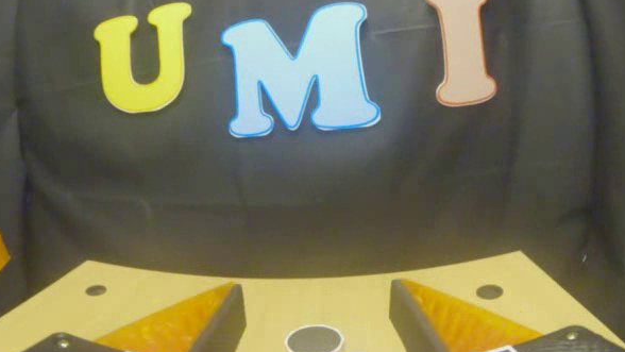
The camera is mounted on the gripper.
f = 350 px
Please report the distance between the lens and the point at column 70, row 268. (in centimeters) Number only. 94.8
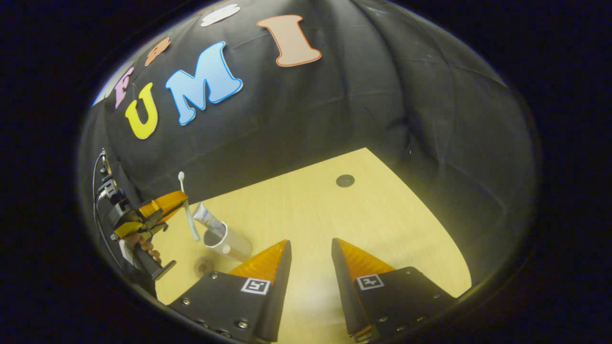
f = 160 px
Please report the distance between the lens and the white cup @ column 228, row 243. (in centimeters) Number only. 27.0
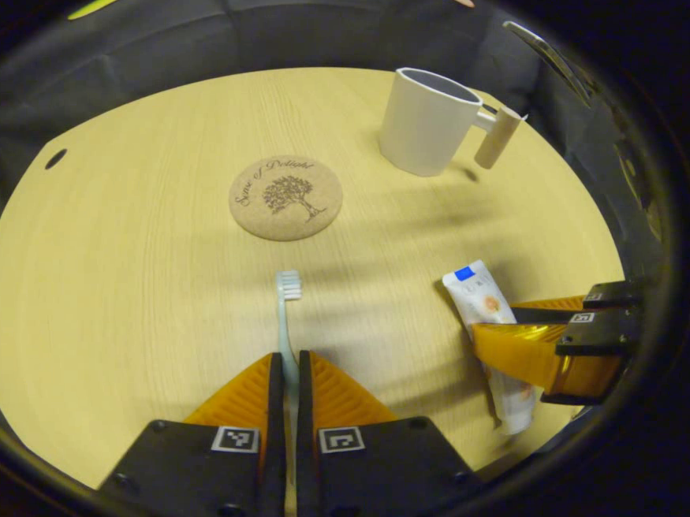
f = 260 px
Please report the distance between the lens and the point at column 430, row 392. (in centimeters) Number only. 14.4
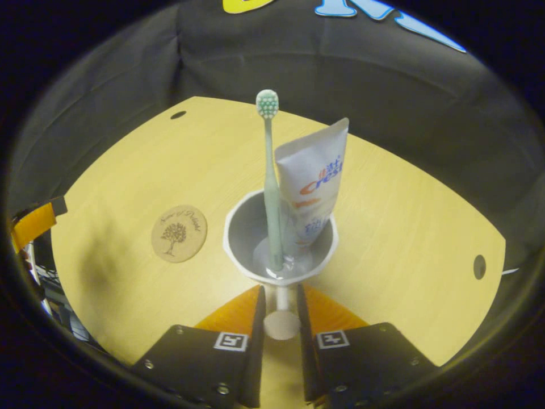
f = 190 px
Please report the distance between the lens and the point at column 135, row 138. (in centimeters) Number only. 48.4
